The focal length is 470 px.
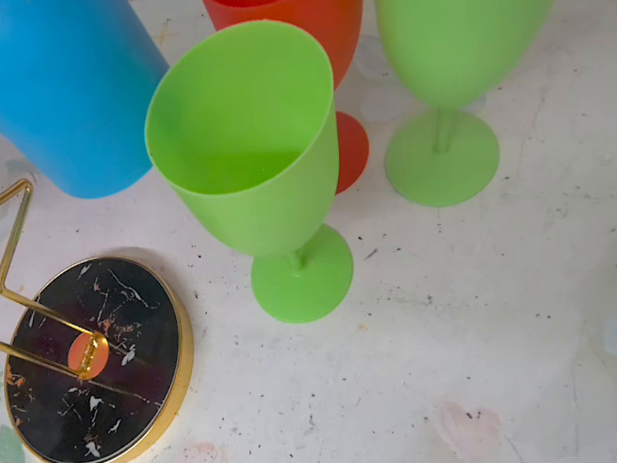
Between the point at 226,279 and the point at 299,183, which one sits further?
the point at 226,279

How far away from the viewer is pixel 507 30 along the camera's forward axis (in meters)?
0.235

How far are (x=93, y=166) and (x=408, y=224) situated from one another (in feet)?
0.721

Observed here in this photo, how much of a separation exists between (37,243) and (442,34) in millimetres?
361

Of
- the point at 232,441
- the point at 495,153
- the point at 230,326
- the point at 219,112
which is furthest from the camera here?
the point at 495,153

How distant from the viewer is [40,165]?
8.30 inches

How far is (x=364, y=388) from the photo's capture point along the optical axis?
0.306 meters

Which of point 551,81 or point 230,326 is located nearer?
point 230,326

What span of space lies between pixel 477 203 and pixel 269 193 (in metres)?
0.205

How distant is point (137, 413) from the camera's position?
30.0 cm

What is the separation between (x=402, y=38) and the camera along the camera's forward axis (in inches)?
9.73

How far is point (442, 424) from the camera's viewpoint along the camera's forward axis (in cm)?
29.0

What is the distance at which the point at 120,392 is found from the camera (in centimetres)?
30.9

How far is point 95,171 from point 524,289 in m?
0.263

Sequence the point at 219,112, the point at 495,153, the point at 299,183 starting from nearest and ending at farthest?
the point at 299,183
the point at 219,112
the point at 495,153

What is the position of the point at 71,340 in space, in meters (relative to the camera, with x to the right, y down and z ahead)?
(-0.183, 0.078, 0.333)

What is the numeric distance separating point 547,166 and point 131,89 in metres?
0.277

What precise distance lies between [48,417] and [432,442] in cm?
26.7

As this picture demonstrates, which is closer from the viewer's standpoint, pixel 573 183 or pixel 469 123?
pixel 573 183

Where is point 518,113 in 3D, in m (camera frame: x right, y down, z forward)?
(0.143, -0.073, 0.376)

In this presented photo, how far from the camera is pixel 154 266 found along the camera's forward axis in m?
0.372

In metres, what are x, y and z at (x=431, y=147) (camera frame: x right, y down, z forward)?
(0.085, -0.053, 0.374)

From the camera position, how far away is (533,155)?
0.359 meters
